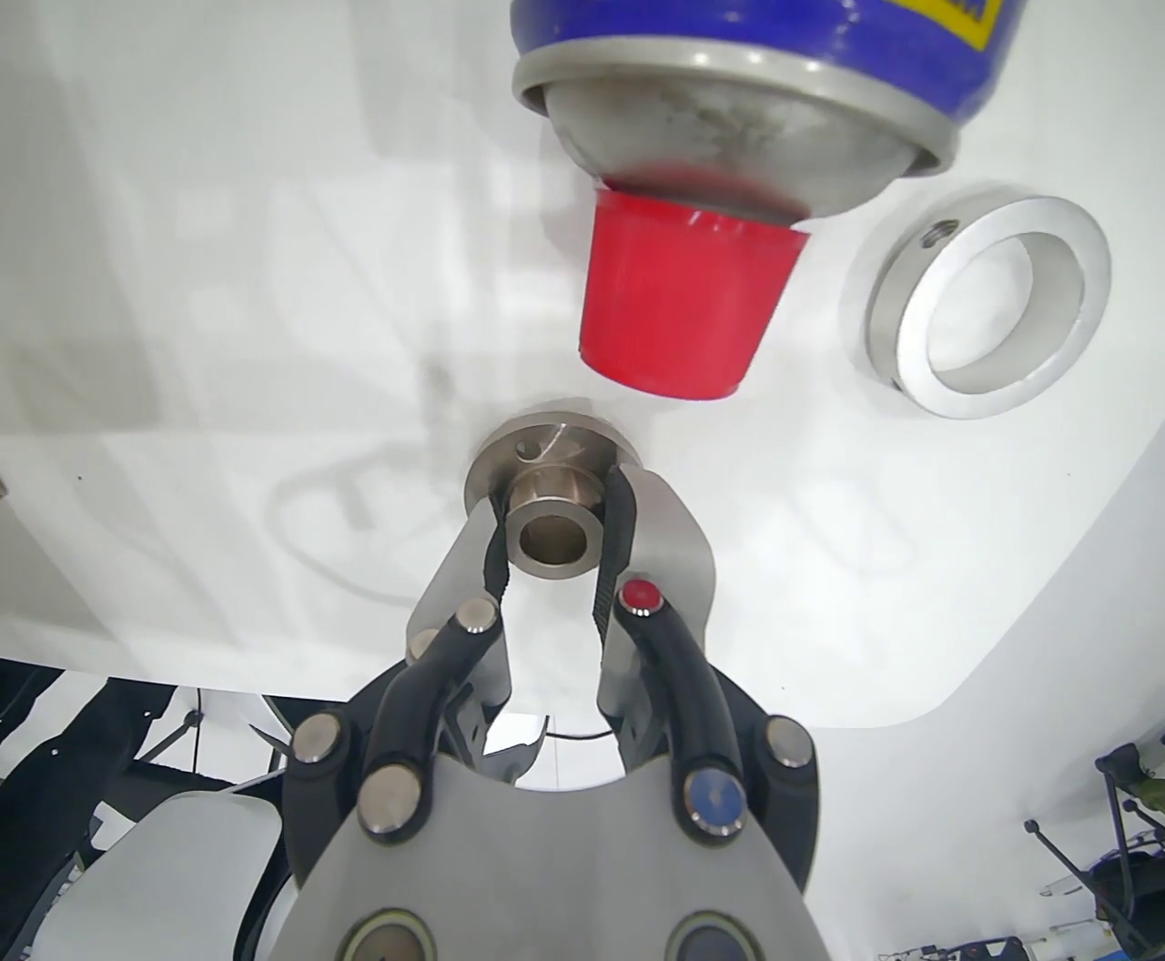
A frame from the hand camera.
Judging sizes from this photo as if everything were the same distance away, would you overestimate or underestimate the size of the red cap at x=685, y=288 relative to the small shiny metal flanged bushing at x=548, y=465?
overestimate
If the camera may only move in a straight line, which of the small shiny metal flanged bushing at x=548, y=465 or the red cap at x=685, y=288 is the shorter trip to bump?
the red cap
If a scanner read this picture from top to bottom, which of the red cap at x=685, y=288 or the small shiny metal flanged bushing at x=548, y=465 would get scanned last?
the small shiny metal flanged bushing
